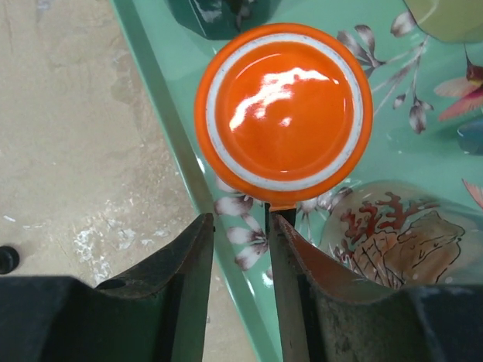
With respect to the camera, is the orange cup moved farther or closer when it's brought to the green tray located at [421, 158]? Farther
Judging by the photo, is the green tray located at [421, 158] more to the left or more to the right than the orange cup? Right
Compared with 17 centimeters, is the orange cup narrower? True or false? True
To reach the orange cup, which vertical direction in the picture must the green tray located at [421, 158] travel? Up
